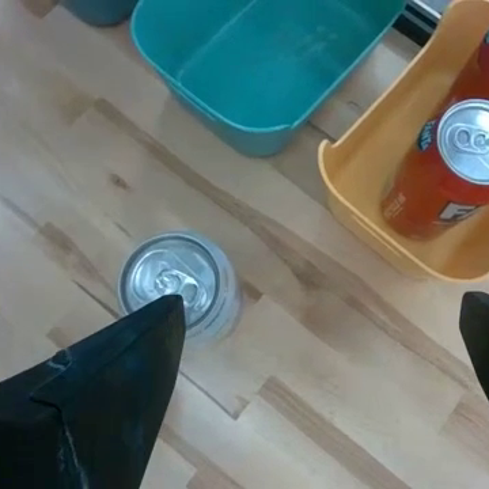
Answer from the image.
Knock the silver can at (178,265) into the red soda can at (462,165): which way does the red soda can at (462,165) go on camera, right or left? Answer: right
If the red soda can at (462,165) slid straight away from the gripper, which way would it move across this image, right or left? Answer: right
